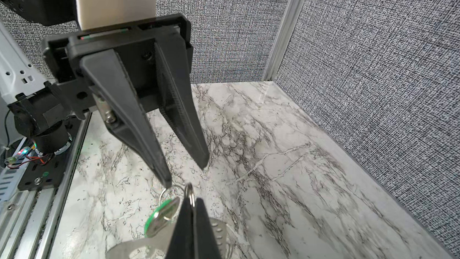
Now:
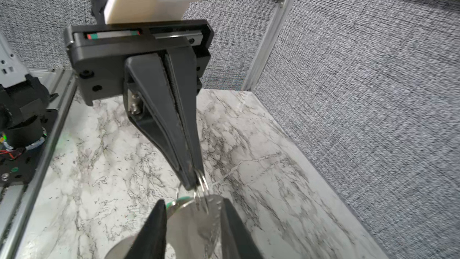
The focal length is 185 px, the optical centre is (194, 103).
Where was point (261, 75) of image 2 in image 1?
[282, 62]
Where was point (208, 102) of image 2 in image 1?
[227, 96]
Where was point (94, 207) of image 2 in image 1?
[119, 208]
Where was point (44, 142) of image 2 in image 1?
[70, 146]
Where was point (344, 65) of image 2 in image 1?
[380, 40]
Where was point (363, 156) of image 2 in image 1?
[411, 141]
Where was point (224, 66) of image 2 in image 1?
[241, 57]
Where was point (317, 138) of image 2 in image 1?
[352, 125]
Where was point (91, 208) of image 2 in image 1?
[116, 209]
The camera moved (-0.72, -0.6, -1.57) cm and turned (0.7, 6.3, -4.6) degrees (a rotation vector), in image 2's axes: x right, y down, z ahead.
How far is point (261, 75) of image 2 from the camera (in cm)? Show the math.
In image 1: (282, 62)
Lens distortion: small
Without the rotation = (282, 62) rotated by (-0.7, -6.3, 4.6) degrees = (261, 72)
Disparity in y = 72 - 75 = -3 px, too small to triangulate
Depth by eye ~ 86.4 cm
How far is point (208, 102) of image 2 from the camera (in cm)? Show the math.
In image 1: (227, 96)
Lens distortion: small
Without the rotation = (227, 96) rotated by (-0.7, -6.3, 4.6) degrees = (207, 100)
Disparity in y = 100 - 102 = -2 px, too small to triangulate
Depth by eye ~ 71.7 cm
